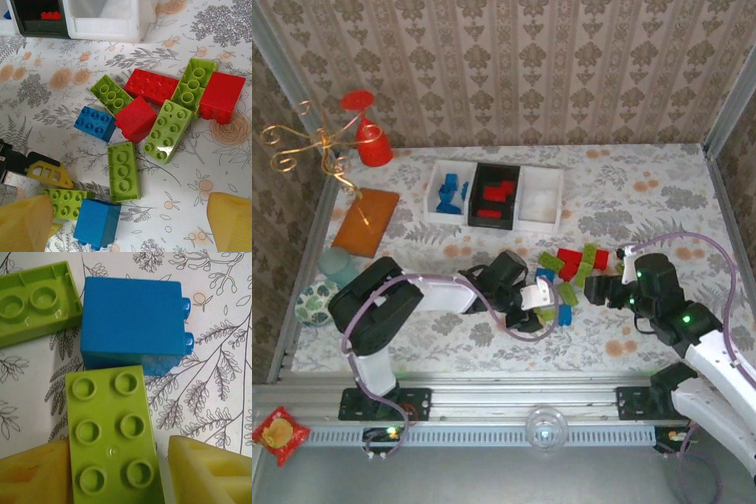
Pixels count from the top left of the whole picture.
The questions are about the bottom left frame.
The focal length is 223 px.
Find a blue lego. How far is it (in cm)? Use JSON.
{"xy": [132, 324], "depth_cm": 8.3}
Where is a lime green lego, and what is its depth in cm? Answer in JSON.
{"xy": [111, 447], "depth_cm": 8.0}
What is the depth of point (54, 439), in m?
0.098
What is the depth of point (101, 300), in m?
0.085
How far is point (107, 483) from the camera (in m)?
0.077
